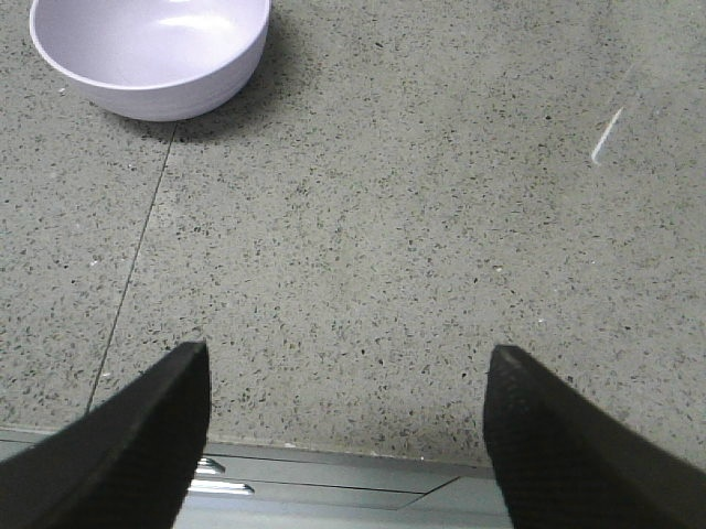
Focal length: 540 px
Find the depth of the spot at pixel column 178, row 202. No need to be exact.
The camera is 320 mm from the spot at pixel column 178, row 202.
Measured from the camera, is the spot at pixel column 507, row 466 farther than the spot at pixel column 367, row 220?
Nope.
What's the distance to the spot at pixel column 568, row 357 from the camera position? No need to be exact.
282 mm, roughly.
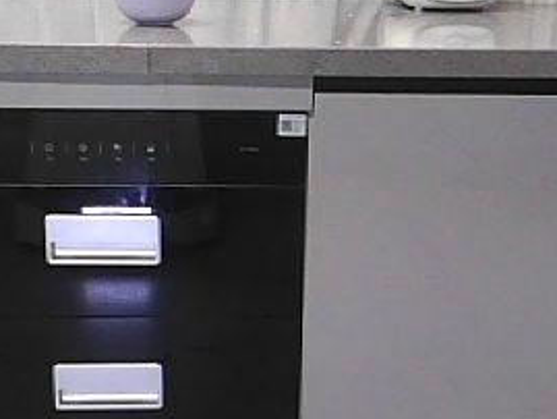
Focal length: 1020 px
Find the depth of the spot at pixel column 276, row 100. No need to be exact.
The camera is 1357 mm from the spot at pixel column 276, row 100.
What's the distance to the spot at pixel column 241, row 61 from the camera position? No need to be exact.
1338 mm, roughly.
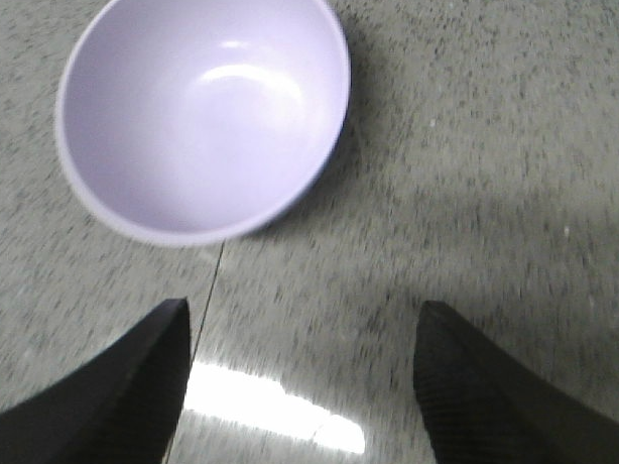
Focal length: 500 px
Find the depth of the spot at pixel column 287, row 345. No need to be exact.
The camera is 250 mm from the spot at pixel column 287, row 345.
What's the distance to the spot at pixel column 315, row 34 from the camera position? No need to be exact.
231 mm, roughly.
